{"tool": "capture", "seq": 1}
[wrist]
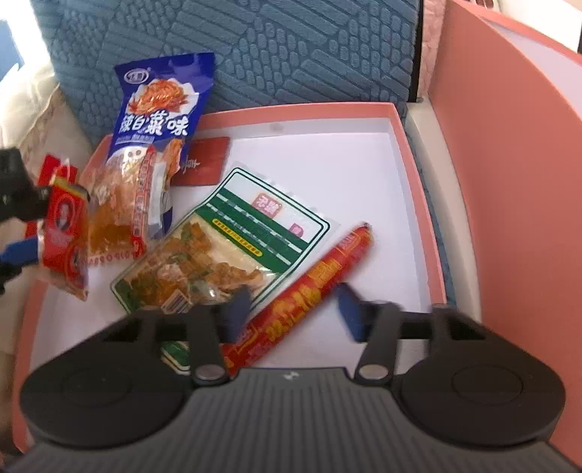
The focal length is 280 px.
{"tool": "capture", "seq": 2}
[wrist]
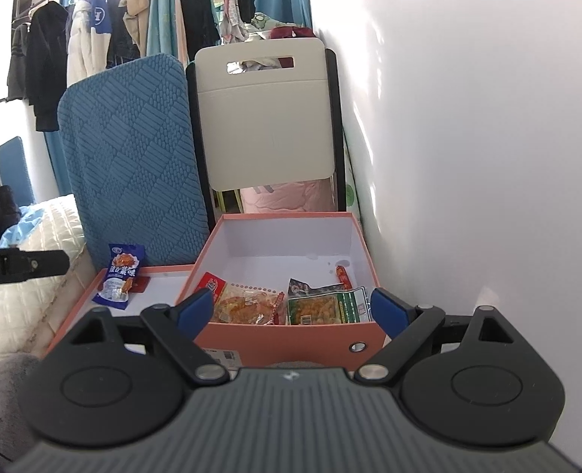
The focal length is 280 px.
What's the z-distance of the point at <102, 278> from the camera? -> Approx. 61.9 centimetres
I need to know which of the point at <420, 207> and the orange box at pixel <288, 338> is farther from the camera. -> The point at <420, 207>
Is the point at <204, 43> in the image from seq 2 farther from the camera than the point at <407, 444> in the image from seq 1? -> Yep
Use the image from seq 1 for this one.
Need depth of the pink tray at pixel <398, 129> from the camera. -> Approx. 21.0 centimetres
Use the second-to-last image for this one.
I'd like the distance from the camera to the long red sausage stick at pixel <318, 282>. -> Approx. 15.5 centimetres
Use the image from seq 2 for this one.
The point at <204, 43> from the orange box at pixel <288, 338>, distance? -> Approx. 139.2 centimetres
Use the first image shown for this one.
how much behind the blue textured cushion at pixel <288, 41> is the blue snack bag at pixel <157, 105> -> Approx. 3.6 centimetres
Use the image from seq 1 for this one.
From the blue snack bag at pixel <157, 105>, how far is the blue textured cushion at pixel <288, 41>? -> Approx. 14.3 centimetres
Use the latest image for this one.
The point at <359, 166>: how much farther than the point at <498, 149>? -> Approx. 73.6 centimetres
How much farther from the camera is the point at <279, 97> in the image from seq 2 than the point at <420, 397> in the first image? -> 51.0 centimetres
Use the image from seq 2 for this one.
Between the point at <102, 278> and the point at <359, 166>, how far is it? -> Approx. 99.1 centimetres
